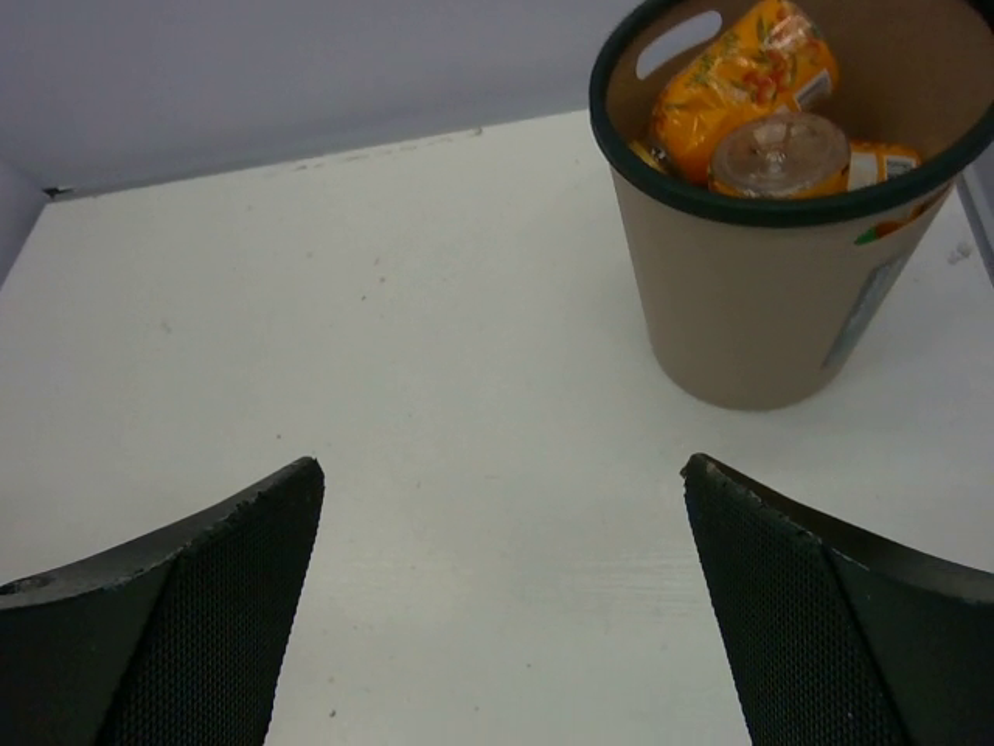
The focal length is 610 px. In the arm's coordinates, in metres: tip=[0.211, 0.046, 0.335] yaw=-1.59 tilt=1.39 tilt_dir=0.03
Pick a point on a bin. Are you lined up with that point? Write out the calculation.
Bin: pixel (754, 296)
Going straight down, the gripper lands at: (629, 626)
Offset right in the image ≈ 0.095 m
Offset up in the image ≈ 0.139 m
Image right, in the arm's axes = (cos(yaw), sin(yaw)) = (cos(-1.59), sin(-1.59)) = (-0.019, -1.000)
Image up, in the arm's axes = (-sin(yaw), cos(yaw)) = (1.000, -0.019)
Move = offset right * image right + offset up * image up = 0.095 * (-0.019, -1.000) + 0.139 * (1.000, -0.019) = (0.137, -0.098) m
Goal = tip + move = (0.211, 0.046) + (0.137, -0.098) = (0.348, -0.052) m
Length of the move = sqrt(0.137^2 + (-0.098)^2) = 0.168 m
Lined up (within 0.02 m)? 0.168 >= 0.02, so no
